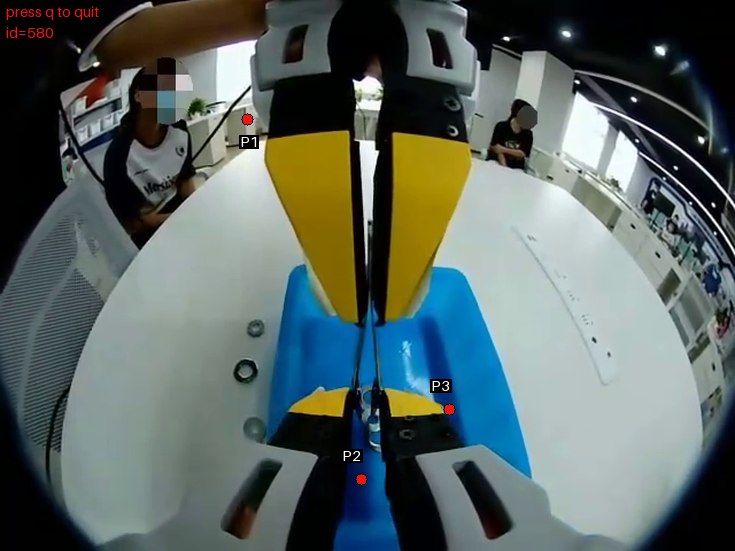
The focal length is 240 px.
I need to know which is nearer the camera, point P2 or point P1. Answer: point P2
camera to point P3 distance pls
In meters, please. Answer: 0.143 m
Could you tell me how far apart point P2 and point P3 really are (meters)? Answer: 0.075 m
